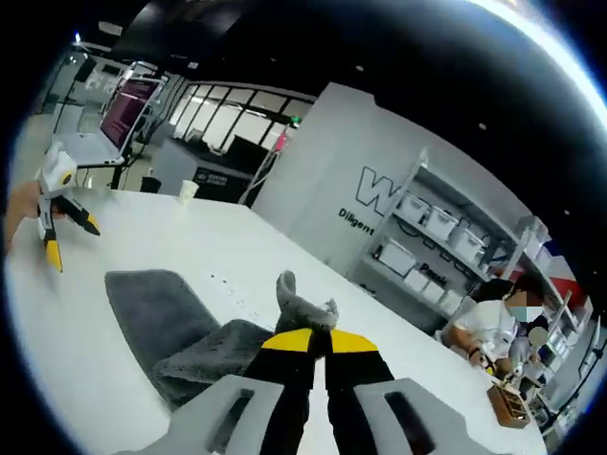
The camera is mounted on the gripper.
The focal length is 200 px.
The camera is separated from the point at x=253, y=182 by 2.72 m.
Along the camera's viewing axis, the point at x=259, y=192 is 2.89 m out.
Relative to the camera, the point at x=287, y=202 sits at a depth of 2.76 m.
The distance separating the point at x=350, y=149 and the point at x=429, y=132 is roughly 1.17 m.
